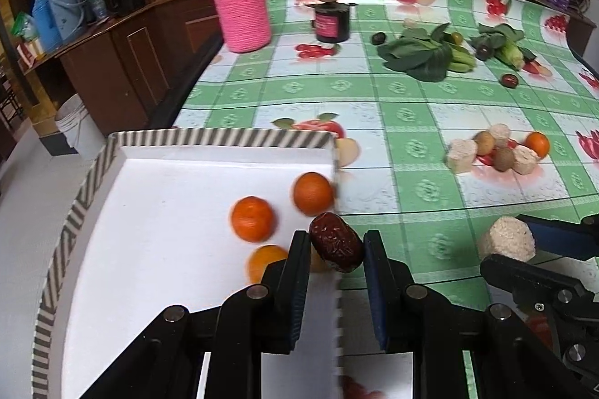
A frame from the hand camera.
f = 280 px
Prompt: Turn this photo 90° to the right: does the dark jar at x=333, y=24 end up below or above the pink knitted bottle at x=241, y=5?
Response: below

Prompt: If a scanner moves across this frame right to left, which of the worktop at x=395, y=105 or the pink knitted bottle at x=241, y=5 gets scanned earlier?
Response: the worktop

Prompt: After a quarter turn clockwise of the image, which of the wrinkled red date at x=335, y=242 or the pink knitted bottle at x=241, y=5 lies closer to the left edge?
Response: the wrinkled red date

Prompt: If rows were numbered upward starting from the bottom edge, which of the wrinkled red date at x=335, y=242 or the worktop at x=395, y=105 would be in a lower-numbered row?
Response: the wrinkled red date

